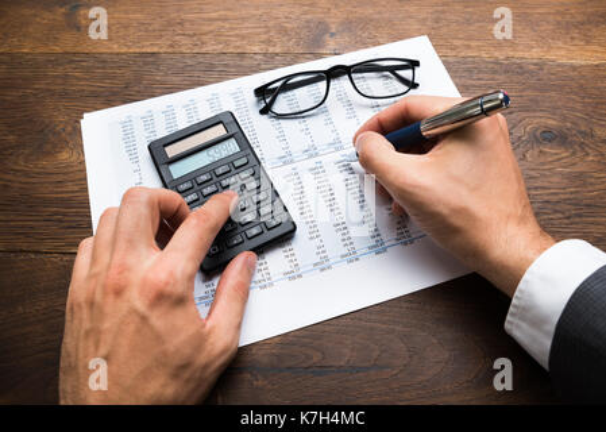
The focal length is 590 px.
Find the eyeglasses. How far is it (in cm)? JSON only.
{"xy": [320, 83], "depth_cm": 51.9}
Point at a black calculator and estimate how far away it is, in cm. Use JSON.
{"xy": [217, 173], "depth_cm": 46.0}
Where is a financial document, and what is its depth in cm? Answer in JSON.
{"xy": [308, 185], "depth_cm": 47.4}
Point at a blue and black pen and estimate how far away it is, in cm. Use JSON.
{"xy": [450, 119], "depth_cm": 41.3}
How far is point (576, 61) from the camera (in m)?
0.520
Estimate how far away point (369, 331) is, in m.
0.426
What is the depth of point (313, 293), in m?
0.434
